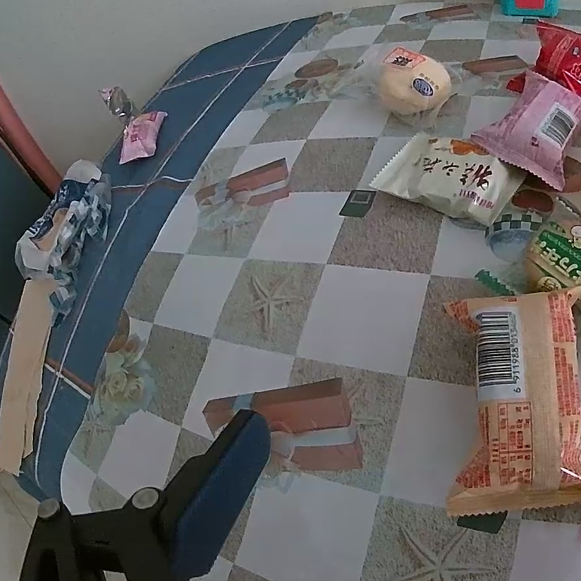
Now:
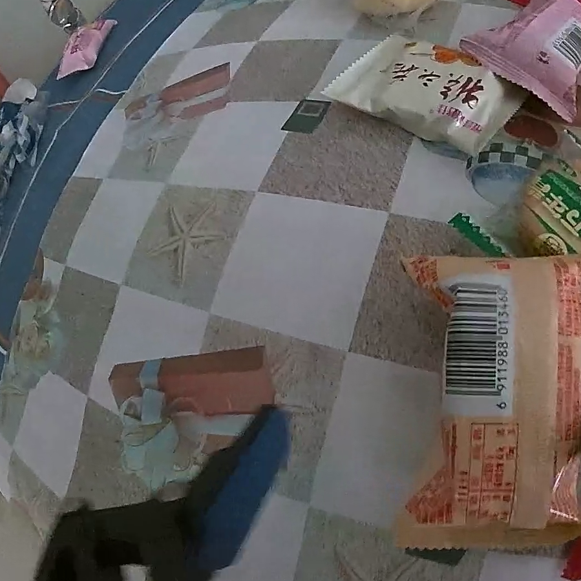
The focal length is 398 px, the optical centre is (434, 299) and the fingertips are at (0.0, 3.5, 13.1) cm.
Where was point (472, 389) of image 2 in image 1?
[496, 381]
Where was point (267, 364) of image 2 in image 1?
[345, 391]
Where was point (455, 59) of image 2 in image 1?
[468, 151]
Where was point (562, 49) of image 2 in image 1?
[549, 132]
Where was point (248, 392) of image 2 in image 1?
[329, 413]
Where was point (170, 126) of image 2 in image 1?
[241, 211]
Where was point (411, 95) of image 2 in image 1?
[438, 183]
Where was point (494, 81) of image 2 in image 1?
[499, 166]
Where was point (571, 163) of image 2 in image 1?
[560, 223]
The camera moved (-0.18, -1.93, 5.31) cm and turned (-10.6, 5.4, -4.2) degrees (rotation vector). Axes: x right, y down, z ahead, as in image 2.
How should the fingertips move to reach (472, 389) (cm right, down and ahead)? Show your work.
In image 1: (496, 381)
Lens distortion: small
Corrected for the turn = (496, 381) rotated by (10.6, -5.4, 4.2) degrees = (454, 309)
Parallax in y = 309 − 389 = -80 px
Pixels from centre = 309 − 299 = 10 px
Depth = (focal length × move down − pixels from centre × move ahead) ÷ parallax = (398 × (-1.93) − 10 × 5.31) ÷ (-80) = (-768.14 − 53.1) ÷ (-80) = -821.24 ÷ (-80) = 10.3 cm
Right of the camera = (x − centre x) × depth ÷ focal length = (472 − 434) × 10.3 ÷ 398 = 1.0 cm
Down from the camera = (y − centre y) × depth ÷ focal length = (389 − 299) × 10.3 ÷ 398 = 2.3 cm
From the fingertips = (right, down, depth) − fingertips = (1.0, 2.3, 10.3) − (0.0, 3.5, 13.1) = (1.0, -1.2, -2.8) cm
If I closed now, would that point be between the fingertips? maybe
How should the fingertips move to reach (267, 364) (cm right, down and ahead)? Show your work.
In image 1: (345, 391)
Lens distortion: large, but it mostly cancels out here
Corrected for the turn = (345, 391) rotated by (10.6, -5.4, 4.2) degrees = (303, 309)
Parallax in y = 309 − 364 = -55 px
Pixels from centre = 309 − 299 = 10 px
Depth = (focal length × move down − pixels from centre × move ahead) ÷ parallax = (398 × (-1.93) − 10 × 5.31) ÷ (-55) = (-768.14 − 53.1) ÷ (-55) = -821.24 ÷ (-55) = 14.9 cm
Right of the camera ≈ -6.7 cm
Down from the camera ≈ 2.6 cm
From the fingertips = (right, down, depth) − fingertips = (-6.7, 2.6, 14.9) − (0.0, 3.5, 13.1) = (-6.7, -0.9, 1.8) cm
If I closed now, would that point be between the fingertips? no
